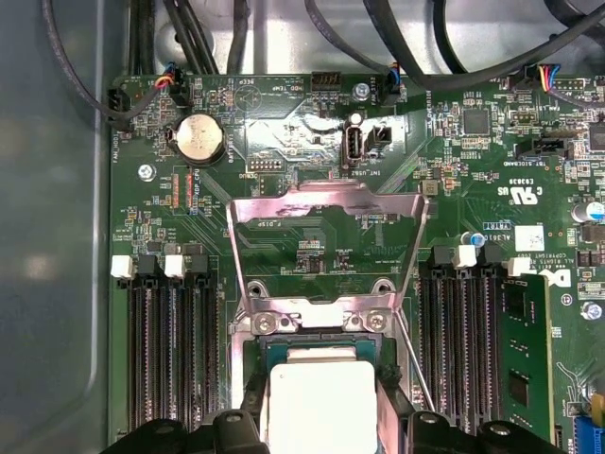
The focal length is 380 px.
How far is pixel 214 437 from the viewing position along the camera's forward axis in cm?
9.9

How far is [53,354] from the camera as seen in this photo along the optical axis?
0.421 feet

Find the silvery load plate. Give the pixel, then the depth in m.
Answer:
(326, 217), 0.165 m

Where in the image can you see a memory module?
(525,350)

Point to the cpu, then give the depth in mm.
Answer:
[320,408], 150 mm

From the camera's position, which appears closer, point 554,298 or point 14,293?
point 14,293

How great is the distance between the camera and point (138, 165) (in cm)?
16.4

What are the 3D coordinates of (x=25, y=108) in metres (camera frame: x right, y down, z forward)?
(-0.087, -0.039, 0.117)

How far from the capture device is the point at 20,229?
0.374 feet

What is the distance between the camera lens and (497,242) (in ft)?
0.547

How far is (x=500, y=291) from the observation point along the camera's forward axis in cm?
15.8

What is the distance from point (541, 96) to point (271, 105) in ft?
0.407

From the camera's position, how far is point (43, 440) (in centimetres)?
12.2

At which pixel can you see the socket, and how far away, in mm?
(291, 337), 157 mm

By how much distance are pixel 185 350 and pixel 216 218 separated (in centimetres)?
5.7

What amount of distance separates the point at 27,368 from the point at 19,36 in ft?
0.339

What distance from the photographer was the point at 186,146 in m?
0.160

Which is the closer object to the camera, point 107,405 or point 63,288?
point 63,288

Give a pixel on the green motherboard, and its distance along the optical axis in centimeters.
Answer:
(273, 122), 16.7 centimeters

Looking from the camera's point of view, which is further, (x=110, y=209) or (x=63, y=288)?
(x=110, y=209)

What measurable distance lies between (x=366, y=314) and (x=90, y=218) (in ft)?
0.398

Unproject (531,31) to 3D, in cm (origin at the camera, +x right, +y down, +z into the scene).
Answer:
(11.6, -10.1, 18.6)
